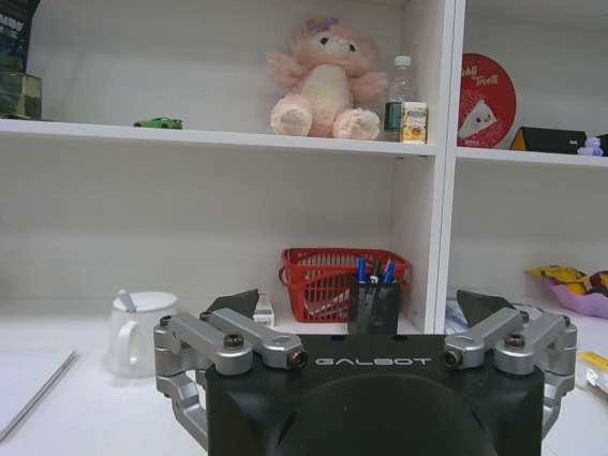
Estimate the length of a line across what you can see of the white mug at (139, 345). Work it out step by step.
Physical size ≈ 11.6 cm
Edge pixels: (137, 377), (145, 291)
Size in pixels = √((145 − 137)² + (377 − 291)²) = 86 px
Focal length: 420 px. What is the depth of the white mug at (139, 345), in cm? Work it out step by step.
Depth = focal length × physical size ÷ size in pixels = 420 × 11.6 ÷ 86 = 56.7 cm
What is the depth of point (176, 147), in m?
0.88
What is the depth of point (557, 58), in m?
1.03
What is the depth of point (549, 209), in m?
1.06
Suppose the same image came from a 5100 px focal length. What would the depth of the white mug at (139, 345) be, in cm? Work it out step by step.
Depth = focal length × physical size ÷ size in pixels = 5100 × 11.6 ÷ 86 = 687.9 cm
